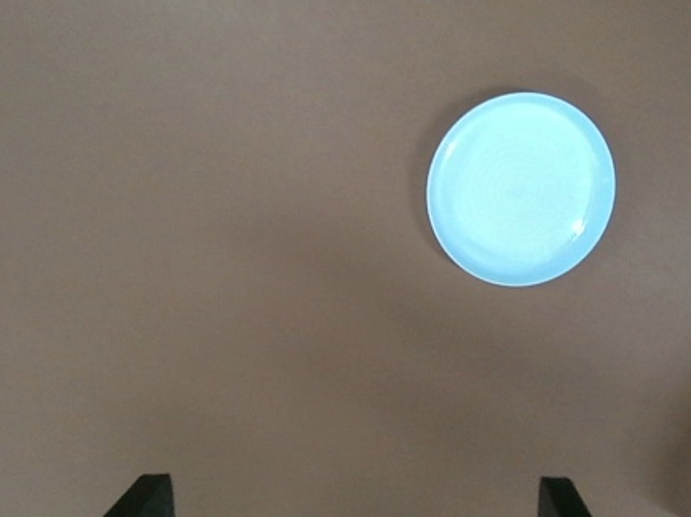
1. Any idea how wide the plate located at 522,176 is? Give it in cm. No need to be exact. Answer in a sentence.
The plate located at 522,176 has a width of 18 cm.
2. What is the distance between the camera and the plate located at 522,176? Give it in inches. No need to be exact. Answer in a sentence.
The plate located at 522,176 lies at roughly 24 in from the camera.
